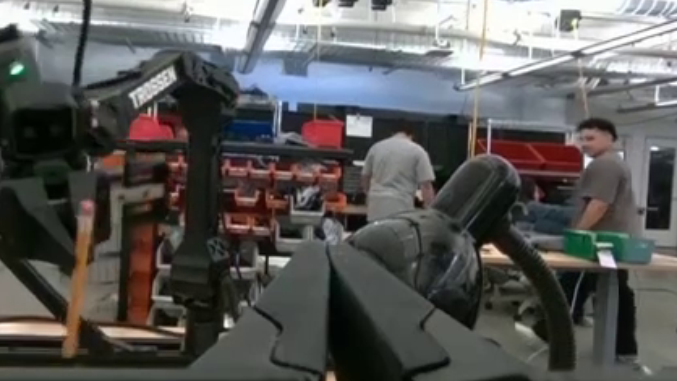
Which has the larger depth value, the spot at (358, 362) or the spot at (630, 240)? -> the spot at (630, 240)
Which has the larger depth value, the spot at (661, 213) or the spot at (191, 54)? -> the spot at (661, 213)
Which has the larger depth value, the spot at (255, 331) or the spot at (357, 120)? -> the spot at (357, 120)
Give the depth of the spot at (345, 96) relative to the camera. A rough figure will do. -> ~5.0 m
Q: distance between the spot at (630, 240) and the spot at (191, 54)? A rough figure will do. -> ~2.5 m
